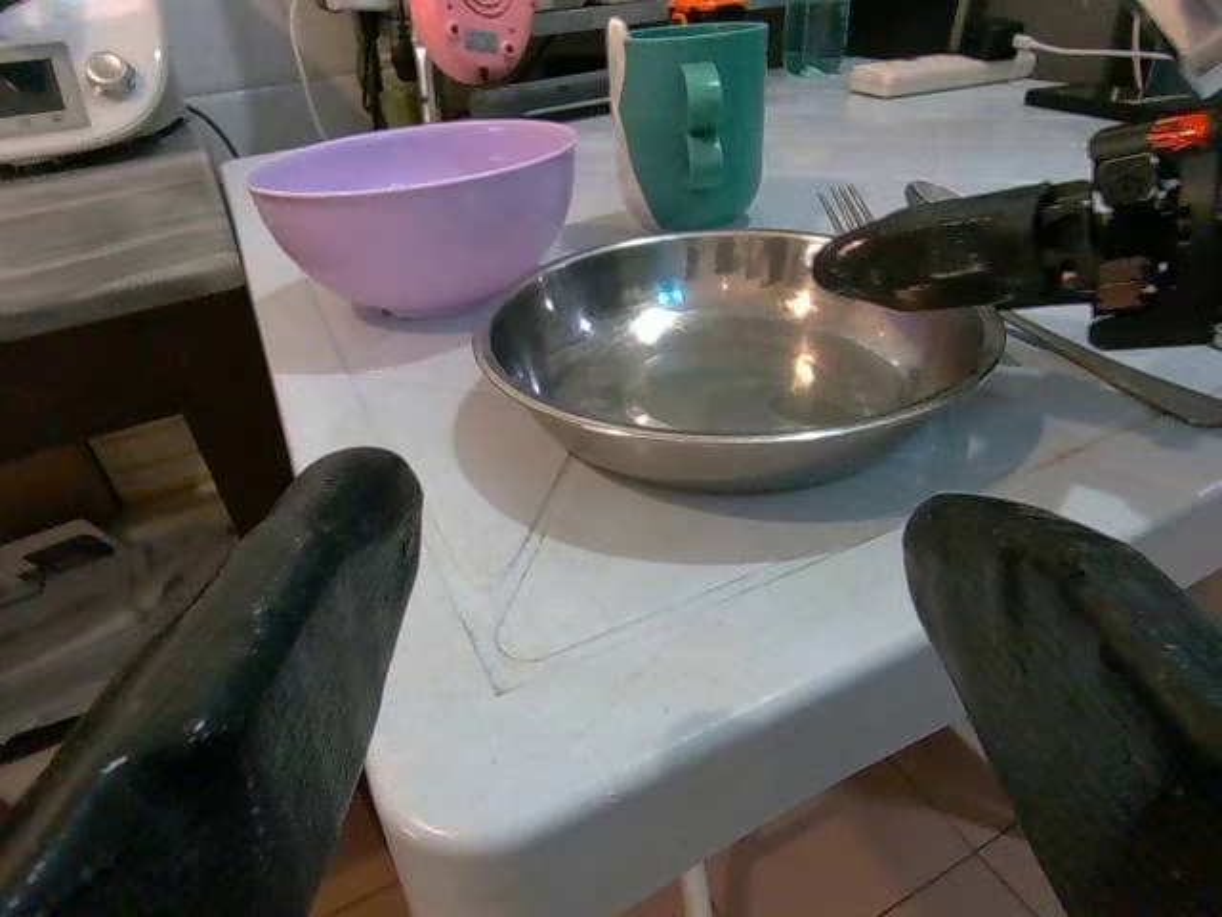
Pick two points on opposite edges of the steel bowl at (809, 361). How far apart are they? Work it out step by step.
True size ≈ 14.3 cm
Endpoints: (478, 361), (997, 361)
Size in the image = 997 - 478 = 519 px
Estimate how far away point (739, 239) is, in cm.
30.2
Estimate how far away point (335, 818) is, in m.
0.08
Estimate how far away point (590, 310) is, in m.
0.29
